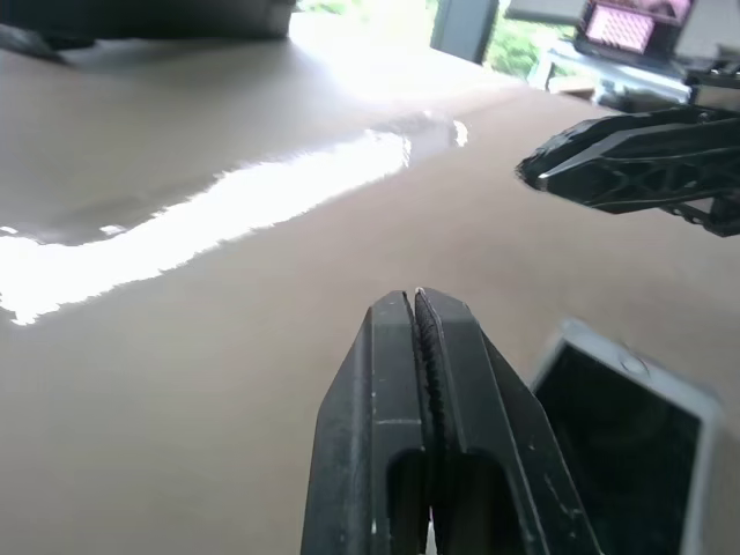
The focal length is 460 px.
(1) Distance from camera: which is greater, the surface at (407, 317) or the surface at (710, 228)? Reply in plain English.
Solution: When the surface at (407, 317) and the surface at (710, 228) are compared by camera distance, the farther is the surface at (710, 228).
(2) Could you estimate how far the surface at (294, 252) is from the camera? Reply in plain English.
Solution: The camera is separated from the surface at (294, 252) by 212 mm.
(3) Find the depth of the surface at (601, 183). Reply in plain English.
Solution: In camera coordinates, the surface at (601, 183) has a depth of 159 mm.
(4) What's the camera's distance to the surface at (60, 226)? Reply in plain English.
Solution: In camera coordinates, the surface at (60, 226) has a depth of 193 mm.
